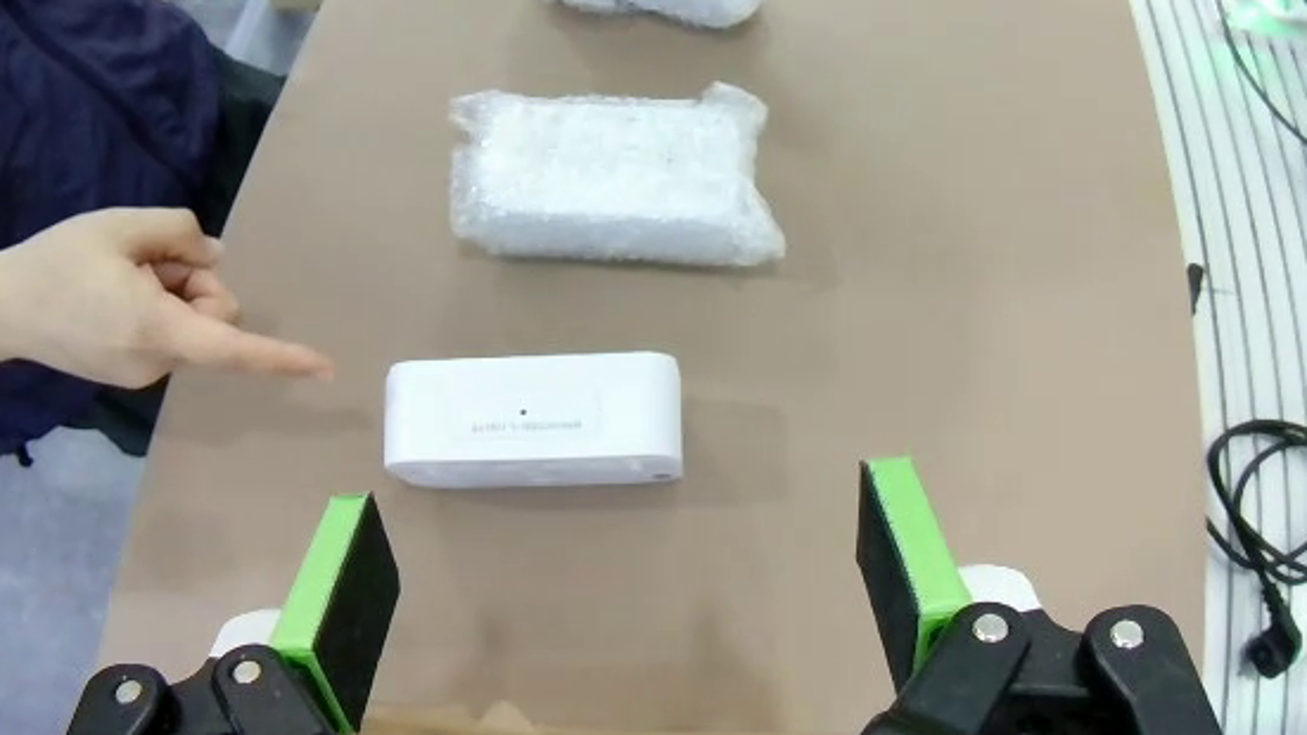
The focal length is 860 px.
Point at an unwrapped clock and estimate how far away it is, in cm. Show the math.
Position in the image: (537, 423)
Edge pixels: (382, 427), (683, 416)
Apparent size = sqrt((683 - 382)^2 + (427 - 416)^2) = 301 px
Real size ≈ 13.4 cm
Distance from the camera = focal length * real size / apparent size = 860 * 13.4 / 301 = 38.3 cm
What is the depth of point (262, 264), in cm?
49.6
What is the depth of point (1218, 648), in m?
0.46
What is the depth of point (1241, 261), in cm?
58.3
